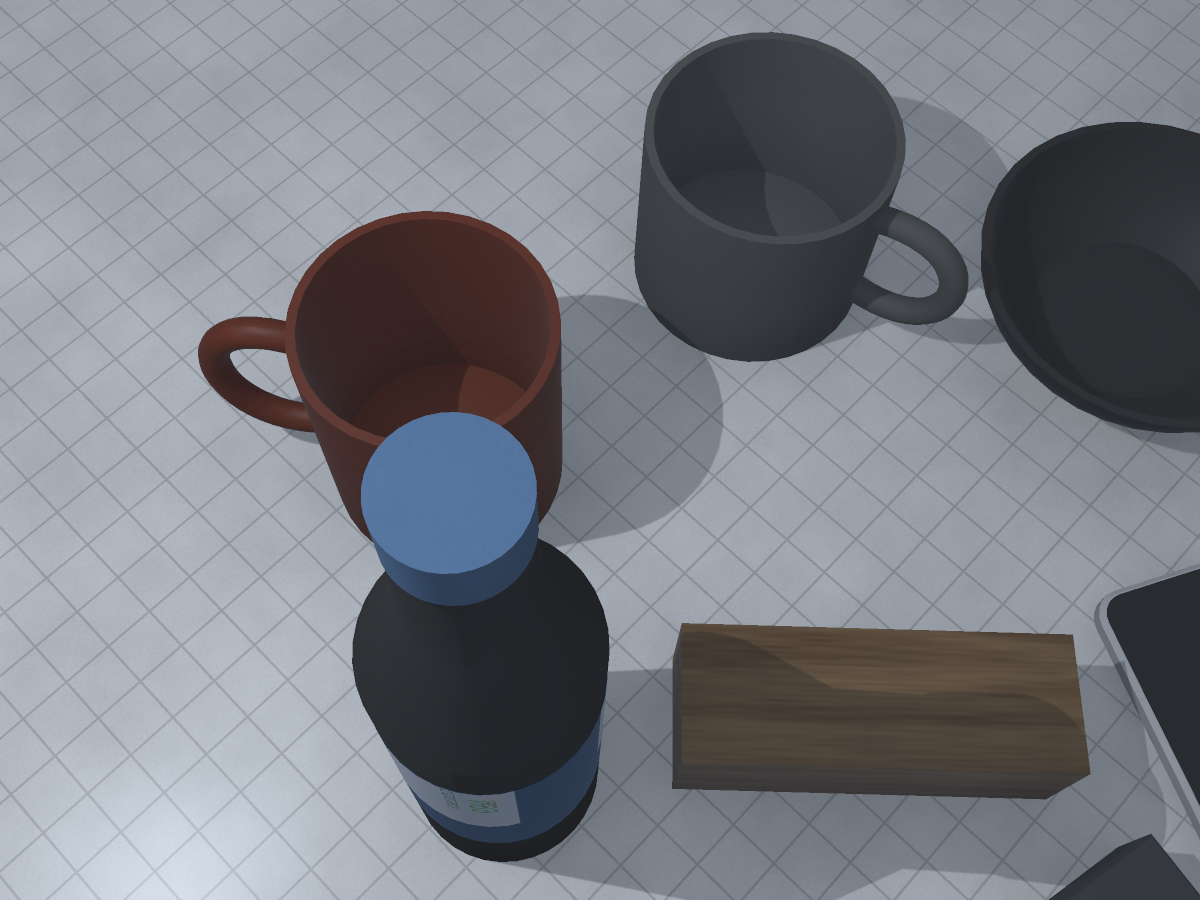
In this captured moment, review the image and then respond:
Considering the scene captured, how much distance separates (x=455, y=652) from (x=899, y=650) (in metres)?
0.195

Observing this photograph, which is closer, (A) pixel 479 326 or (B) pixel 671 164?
(A) pixel 479 326

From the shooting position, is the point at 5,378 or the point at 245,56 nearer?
the point at 5,378

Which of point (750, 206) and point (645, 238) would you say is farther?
point (750, 206)

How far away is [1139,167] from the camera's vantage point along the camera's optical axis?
1.690 feet

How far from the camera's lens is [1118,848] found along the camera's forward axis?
42.8 centimetres

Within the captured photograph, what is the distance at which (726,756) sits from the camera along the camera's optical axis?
1.317 feet

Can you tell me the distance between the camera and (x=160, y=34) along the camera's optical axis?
0.564m

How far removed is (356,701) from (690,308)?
0.589 ft

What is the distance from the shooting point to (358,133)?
545mm

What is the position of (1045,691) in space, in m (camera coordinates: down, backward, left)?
(0.074, -0.412, -0.136)

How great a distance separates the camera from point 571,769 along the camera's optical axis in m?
0.339

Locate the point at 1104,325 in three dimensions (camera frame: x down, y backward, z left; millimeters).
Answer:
(-47, -510, -191)

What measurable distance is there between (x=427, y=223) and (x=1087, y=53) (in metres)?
0.318

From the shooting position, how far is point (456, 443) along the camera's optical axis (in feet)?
0.767

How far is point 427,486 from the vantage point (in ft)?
0.756

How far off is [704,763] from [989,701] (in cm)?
8.9

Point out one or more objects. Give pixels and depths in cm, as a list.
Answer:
- mug [775, 174]: 53.5 cm
- bowl [1103, 271]: 52.0 cm
